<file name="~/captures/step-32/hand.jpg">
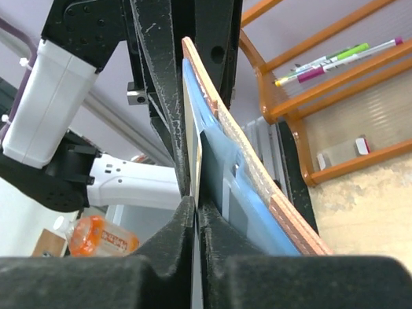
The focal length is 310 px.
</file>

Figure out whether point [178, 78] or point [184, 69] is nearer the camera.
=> Point [184, 69] is nearer the lens.
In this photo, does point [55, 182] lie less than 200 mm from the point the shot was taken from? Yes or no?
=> no
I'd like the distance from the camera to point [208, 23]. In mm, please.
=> 167 mm from the camera.
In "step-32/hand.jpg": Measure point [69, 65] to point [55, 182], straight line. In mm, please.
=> Straight line: 169 mm.
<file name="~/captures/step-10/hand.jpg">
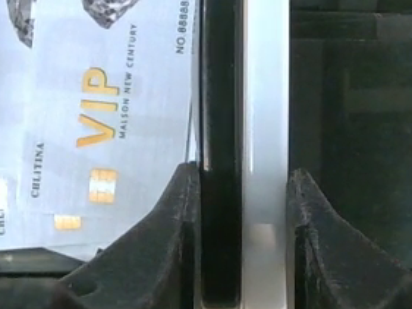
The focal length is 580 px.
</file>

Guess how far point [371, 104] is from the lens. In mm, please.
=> 198 mm, roughly.
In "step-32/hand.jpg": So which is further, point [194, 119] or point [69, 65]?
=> point [69, 65]
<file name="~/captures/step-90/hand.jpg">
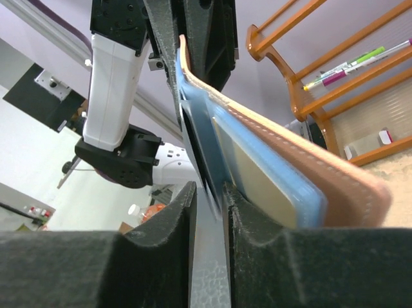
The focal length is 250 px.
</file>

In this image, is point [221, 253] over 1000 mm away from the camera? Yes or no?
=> no
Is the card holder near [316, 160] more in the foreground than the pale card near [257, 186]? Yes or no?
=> yes
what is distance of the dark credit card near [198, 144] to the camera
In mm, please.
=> Depth: 138 mm.
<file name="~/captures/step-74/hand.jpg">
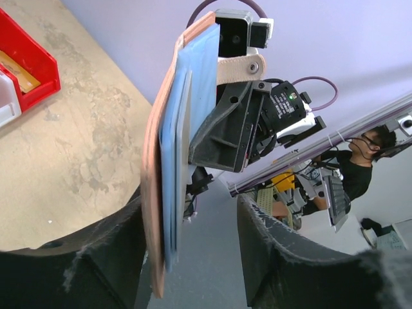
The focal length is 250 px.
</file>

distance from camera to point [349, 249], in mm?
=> Its depth is about 2883 mm.
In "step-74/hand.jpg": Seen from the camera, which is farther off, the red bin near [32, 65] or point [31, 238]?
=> The red bin near [32, 65] is deeper.
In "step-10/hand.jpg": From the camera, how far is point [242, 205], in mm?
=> 138 mm.
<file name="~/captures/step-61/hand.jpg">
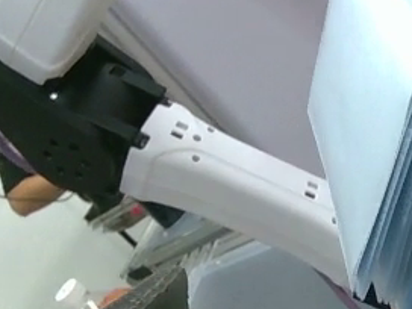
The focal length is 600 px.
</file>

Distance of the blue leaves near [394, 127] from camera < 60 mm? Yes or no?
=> no
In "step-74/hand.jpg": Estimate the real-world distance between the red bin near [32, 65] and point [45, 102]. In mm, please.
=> Around 75 mm, point to point.
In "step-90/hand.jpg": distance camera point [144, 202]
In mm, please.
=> It's roughly 2838 mm from the lens.
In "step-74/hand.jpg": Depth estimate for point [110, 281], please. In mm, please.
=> The depth is 79 mm.
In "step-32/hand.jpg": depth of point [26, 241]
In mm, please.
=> 2403 mm or so.
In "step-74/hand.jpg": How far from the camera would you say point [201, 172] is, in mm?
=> Point [201, 172] sits about 625 mm away.
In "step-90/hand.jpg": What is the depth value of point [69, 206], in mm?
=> About 2419 mm.
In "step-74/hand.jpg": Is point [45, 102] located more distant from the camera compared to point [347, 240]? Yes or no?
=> no
